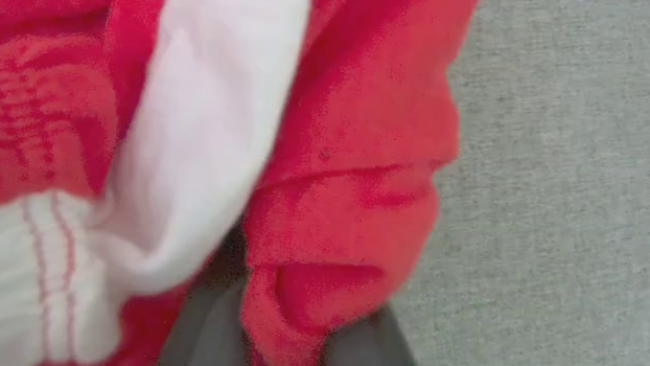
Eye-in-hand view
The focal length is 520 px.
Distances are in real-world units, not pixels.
The distance separating pixel (427, 347) and pixel (513, 40) is roughly 0.094m.
The distance separating pixel (532, 342) and pixel (456, 337) is roughly 0.025m.
The distance separating pixel (543, 275) and pixel (502, 158) is roughly 0.037m.
In camera coordinates, pixel (456, 337) has a depth of 0.154m.
The distance from the camera to pixel (513, 40) is 0.157m.
